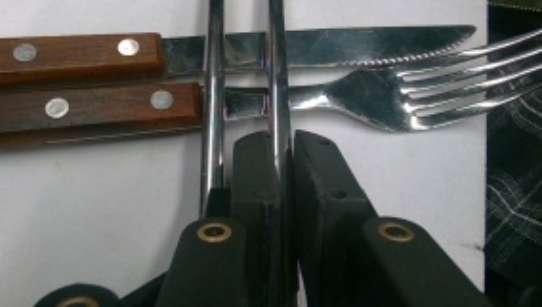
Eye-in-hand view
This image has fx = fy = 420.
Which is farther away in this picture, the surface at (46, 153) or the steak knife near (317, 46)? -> The steak knife near (317, 46).
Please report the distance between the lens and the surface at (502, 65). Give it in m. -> 0.125 meters.
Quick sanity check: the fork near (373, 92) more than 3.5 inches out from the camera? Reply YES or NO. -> YES.
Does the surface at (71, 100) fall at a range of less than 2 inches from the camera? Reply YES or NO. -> NO.
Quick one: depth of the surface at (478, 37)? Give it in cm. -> 14.6 centimeters.
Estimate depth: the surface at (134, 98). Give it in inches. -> 4.2 inches.
